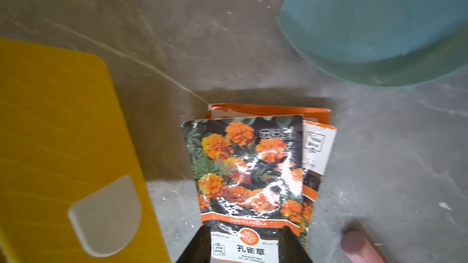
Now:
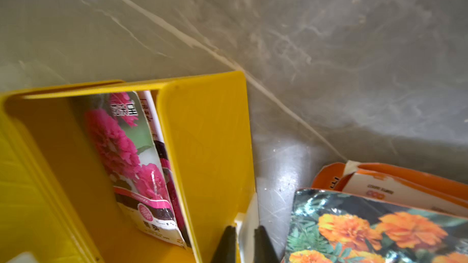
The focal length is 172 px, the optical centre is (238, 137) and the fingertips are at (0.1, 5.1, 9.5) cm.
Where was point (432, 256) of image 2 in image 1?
[255, 146]
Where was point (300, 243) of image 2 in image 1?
[200, 169]
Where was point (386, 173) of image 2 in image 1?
[226, 107]
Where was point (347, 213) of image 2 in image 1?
[211, 133]
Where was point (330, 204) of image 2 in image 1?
[202, 130]
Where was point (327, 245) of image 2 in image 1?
[213, 164]
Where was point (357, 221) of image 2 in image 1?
[217, 136]
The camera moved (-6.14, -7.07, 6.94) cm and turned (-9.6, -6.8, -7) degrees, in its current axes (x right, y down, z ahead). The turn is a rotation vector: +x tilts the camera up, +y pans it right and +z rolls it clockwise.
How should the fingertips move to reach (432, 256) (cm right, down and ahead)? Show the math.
Match in image 1: (255, 146)
Lens distortion: small
Corrected for the turn = (255, 146) rotated by (9.6, 6.8, 7) degrees = (277, 120)
Disparity in x = 277 − 432 = -155 px
Pixels from centre = 277 − 238 = 39 px
Depth = (focal length × move right − pixels from centre × move ahead) ÷ disparity = (172 × (-6.14) − 39 × 6.94) ÷ (-155) = (-1056.08 − 270.66) ÷ (-155) = -1326.74 ÷ (-155) = 8.6 cm
Right of the camera ≈ 9.7 cm
Down from the camera ≈ 5.6 cm
Offset = (right, down, depth) − fingertips = (9.7, 5.6, 8.6) − (0.1, 5.1, 9.5) = (9.6, 0.5, -0.9) cm
If I closed now, would that point be between the fingertips? no
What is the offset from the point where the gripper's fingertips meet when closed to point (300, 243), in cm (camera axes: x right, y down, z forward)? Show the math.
Match in image 1: (200, 169)
Lens distortion: small
Corrected for the turn = (200, 169) rotated by (9.6, 6.8, 7) degrees = (220, 136)
Disparity in y = 136 − 243 = -107 px
Pixels from centre = 136 − 137 = -1 px
Depth = (focal length × move down − pixels from centre × move ahead) ÷ disparity = (172 × (-7.07) − (-1) × 6.94) ÷ (-107) = (-1216.04 − (-6.94)) ÷ (-107) = -1209.1 ÷ (-107) = 11.3 cm
Right of the camera ≈ 4.1 cm
Down from the camera ≈ 6.6 cm
Offset = (right, down, depth) − fingertips = (4.1, 6.6, 11.3) − (0.1, 5.1, 9.5) = (4.0, 1.5, 1.8) cm
If I closed now, would that point be between the fingertips? no
